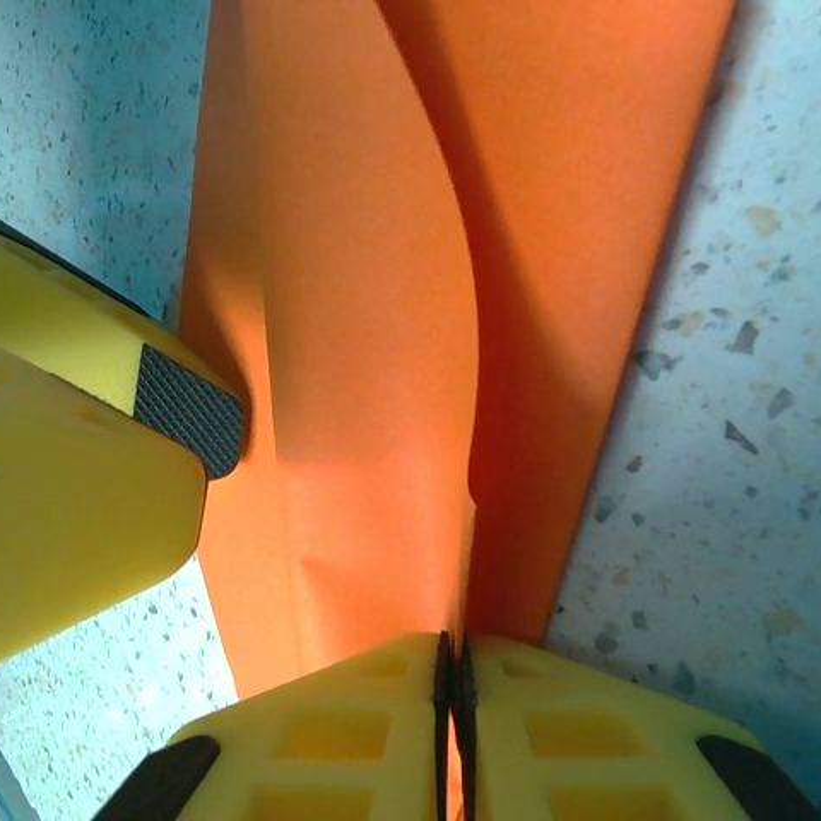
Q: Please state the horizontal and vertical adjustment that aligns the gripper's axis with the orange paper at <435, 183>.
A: left: 0.3 centimetres, then up: 6.1 centimetres
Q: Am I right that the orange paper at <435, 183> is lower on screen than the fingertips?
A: no
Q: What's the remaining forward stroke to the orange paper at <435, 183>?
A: 2.1 centimetres
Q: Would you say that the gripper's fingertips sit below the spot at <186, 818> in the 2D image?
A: no
